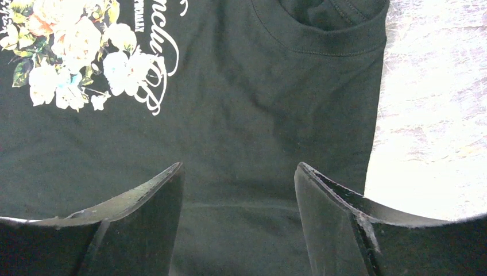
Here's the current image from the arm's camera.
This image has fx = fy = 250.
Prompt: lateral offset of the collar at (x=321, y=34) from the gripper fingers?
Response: 2.8 inches right

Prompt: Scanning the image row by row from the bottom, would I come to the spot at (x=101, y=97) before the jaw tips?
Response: no

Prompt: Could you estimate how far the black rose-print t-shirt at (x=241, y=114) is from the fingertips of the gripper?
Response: 4.1 inches

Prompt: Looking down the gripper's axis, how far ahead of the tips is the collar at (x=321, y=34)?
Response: 4.9 inches

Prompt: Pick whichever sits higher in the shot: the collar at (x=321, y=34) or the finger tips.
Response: the collar at (x=321, y=34)

